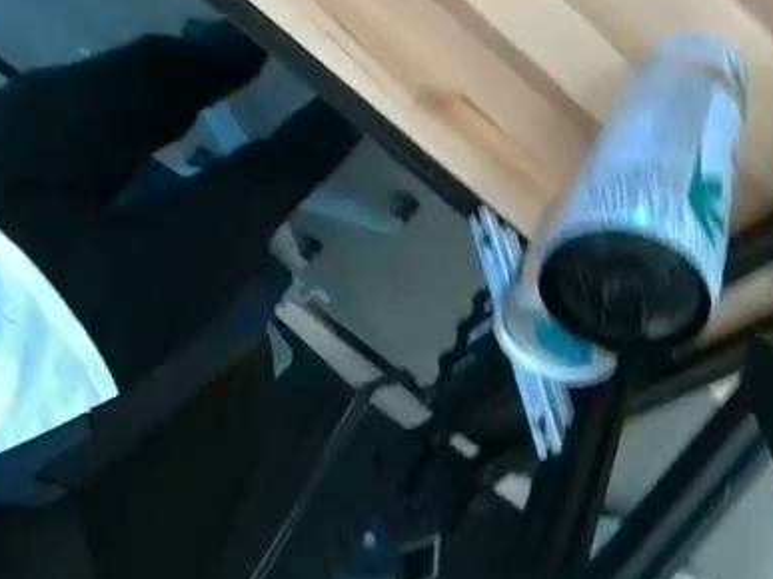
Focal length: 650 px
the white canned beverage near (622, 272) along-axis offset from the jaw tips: 4 in.
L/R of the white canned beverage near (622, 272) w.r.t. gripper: Right.
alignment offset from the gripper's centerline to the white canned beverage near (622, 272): Right: 1 in, down: 1 in.
